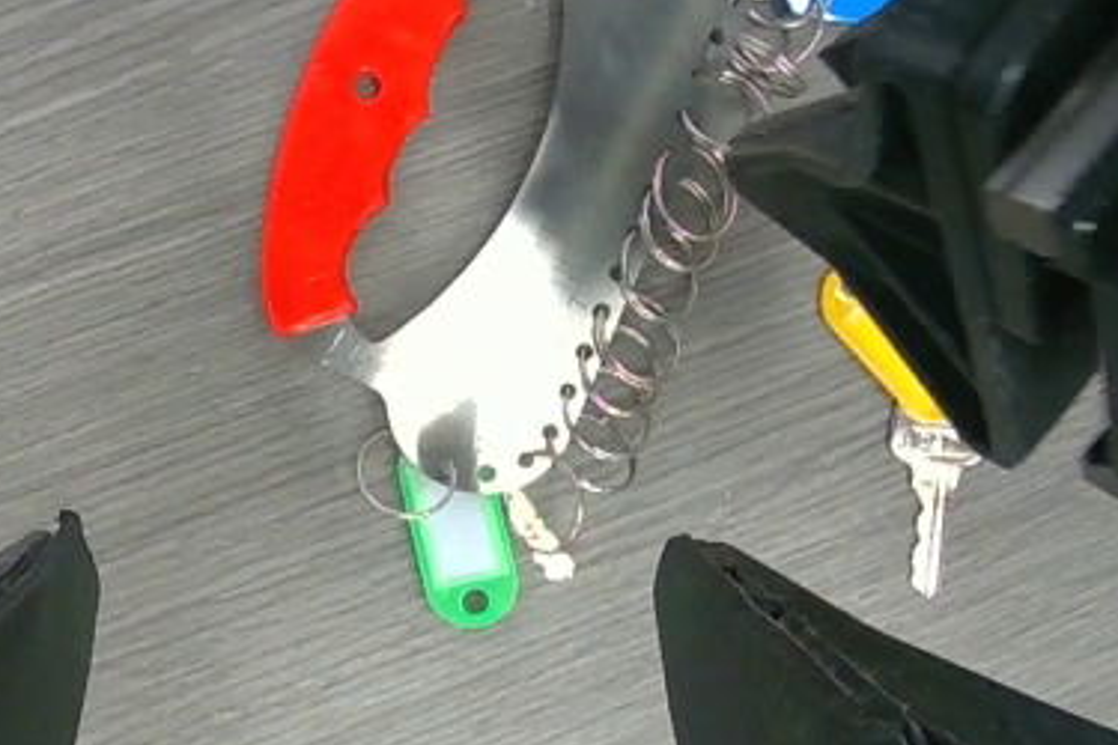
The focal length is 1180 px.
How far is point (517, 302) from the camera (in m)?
0.273
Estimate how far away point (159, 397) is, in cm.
26.7
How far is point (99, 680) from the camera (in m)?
0.270
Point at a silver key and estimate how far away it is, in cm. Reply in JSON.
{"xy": [931, 451], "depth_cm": 28.9}
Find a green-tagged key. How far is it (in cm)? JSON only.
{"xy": [460, 531], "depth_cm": 27.3}
